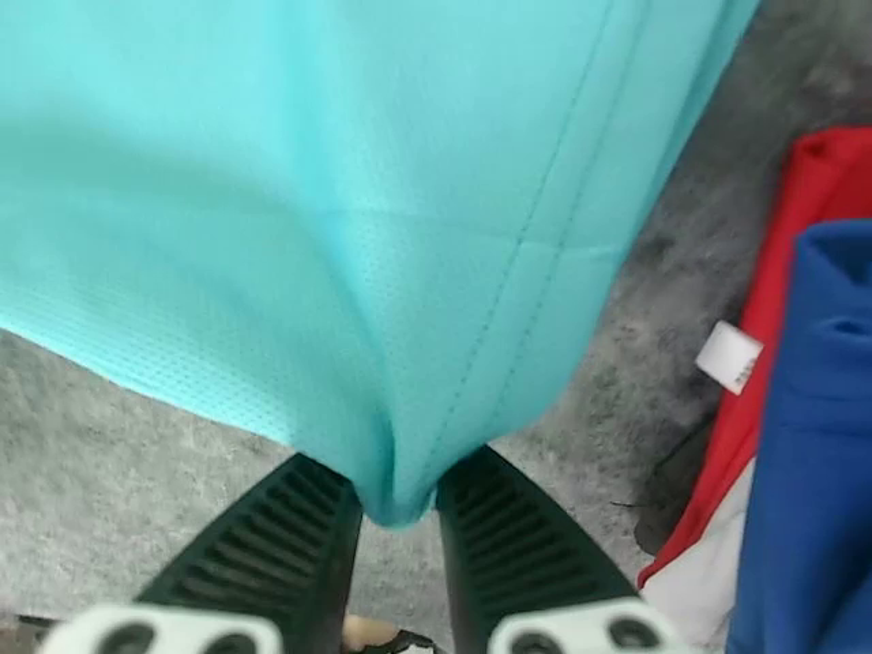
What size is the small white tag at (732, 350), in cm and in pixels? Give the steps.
Actual size ~ 1.5 cm
Edges: (715, 381), (743, 332)
Size in the image = sqrt((743 - 715)**2 + (381 - 332)**2) = 56 px
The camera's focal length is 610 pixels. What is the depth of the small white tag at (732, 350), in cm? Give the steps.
Distance = focal length * actual size / size in the image = 610 * 1.5 / 56 = 16.3 cm
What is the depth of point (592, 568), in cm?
8.9
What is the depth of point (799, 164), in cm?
13.8
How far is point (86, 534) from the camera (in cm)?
24.0
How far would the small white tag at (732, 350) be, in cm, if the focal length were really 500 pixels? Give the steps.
Distance = focal length * actual size / size in the image = 500 * 1.5 / 56 = 13.4 cm
